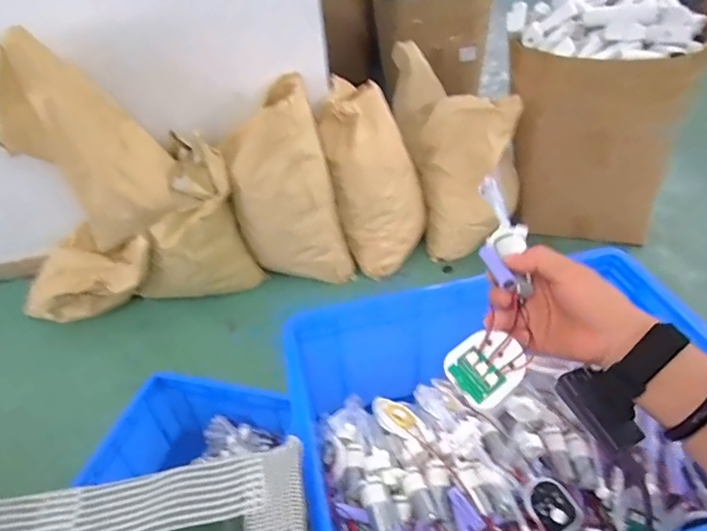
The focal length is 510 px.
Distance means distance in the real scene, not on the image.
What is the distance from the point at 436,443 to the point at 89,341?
5.151ft

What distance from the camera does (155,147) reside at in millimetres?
1583

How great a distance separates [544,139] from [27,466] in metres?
1.977

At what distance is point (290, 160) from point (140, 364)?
0.873m

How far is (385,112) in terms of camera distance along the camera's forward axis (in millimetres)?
1749

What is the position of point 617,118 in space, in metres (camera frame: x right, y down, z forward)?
(0.816, -0.454, 1.583)

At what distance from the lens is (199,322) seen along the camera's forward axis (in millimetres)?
1773

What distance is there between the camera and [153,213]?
156.4 cm

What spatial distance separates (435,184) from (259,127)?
2.130 ft

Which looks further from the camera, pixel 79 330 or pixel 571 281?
pixel 79 330

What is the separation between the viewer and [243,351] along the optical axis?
1.669 metres

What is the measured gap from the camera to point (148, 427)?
120.9cm

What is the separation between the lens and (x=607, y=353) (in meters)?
0.393

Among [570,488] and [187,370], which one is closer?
[570,488]

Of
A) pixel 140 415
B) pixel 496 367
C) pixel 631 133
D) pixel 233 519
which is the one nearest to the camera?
pixel 496 367

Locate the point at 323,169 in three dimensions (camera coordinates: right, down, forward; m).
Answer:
(-0.094, -0.304, 1.619)

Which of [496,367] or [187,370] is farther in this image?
[187,370]

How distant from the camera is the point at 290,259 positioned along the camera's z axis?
5.691 feet

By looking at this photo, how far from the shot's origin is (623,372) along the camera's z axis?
389mm

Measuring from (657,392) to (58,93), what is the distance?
154.6 cm

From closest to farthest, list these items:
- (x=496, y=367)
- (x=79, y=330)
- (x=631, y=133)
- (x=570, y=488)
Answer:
(x=496, y=367) → (x=570, y=488) → (x=631, y=133) → (x=79, y=330)

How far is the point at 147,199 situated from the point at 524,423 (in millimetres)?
1269

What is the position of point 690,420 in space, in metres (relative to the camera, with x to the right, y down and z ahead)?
(0.240, 0.110, 0.365)
